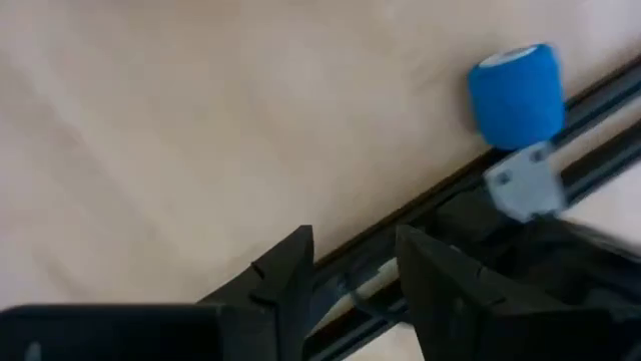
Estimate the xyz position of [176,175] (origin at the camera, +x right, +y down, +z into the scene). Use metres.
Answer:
(-0.088, -0.004, 0.196)

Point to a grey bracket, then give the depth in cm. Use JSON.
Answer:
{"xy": [522, 181], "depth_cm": 21.5}

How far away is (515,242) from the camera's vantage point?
161 mm

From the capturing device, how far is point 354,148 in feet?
0.720

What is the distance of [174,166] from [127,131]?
3.2 cm

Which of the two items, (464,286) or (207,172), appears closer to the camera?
(464,286)

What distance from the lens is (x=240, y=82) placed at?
190 mm

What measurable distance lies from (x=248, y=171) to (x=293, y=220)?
0.145ft

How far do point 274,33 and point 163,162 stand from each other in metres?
0.100

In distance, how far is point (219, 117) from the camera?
19.2 centimetres

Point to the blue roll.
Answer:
[514, 92]

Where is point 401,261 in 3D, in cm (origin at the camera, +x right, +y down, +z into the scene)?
(2.4, 2.4, 9.9)

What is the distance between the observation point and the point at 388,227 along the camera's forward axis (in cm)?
22.8

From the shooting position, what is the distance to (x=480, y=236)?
19.3 cm

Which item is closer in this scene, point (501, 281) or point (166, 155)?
point (501, 281)

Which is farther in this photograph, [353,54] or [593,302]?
[353,54]

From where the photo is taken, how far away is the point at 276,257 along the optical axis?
7.9cm

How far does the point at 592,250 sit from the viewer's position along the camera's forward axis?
0.138 metres

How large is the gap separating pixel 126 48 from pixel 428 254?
0.606 feet
